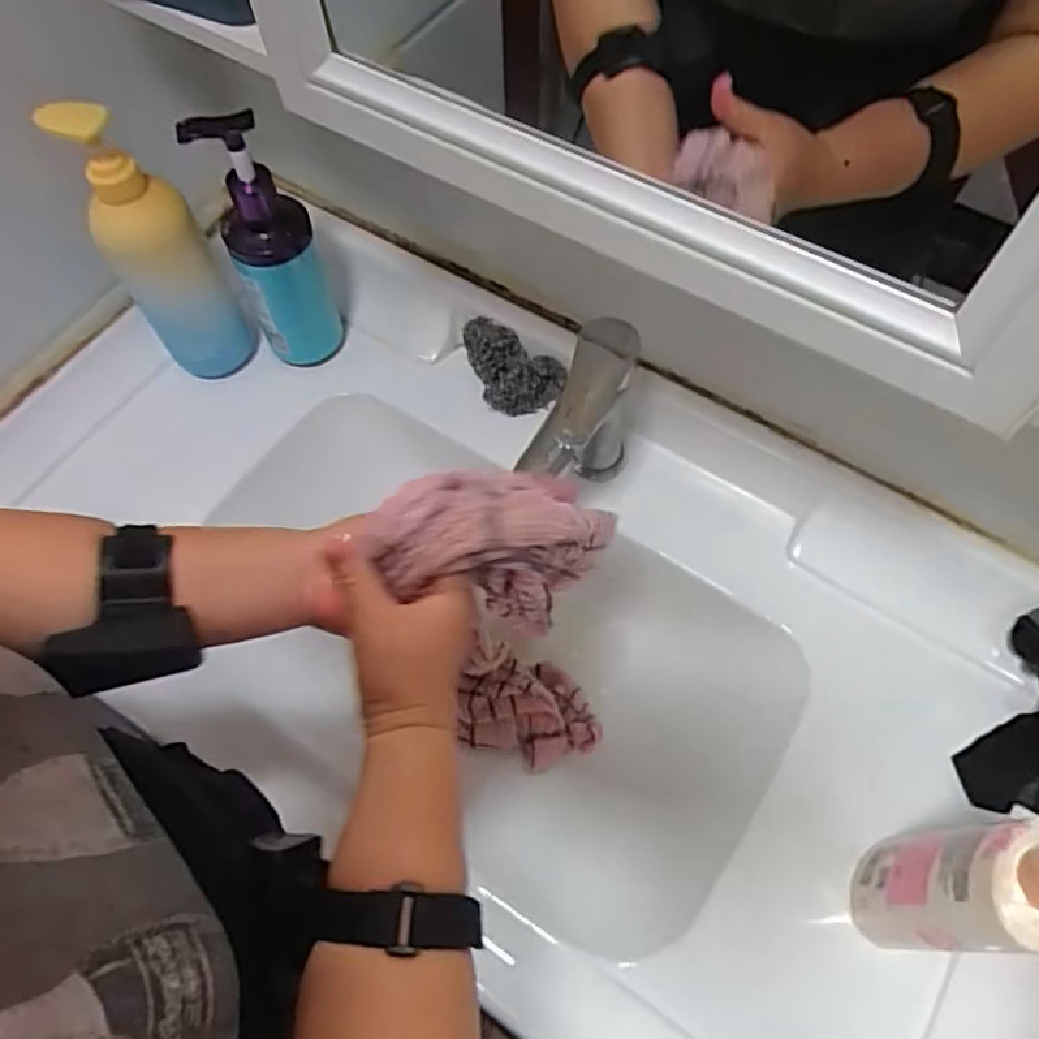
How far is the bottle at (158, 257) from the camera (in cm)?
62.0
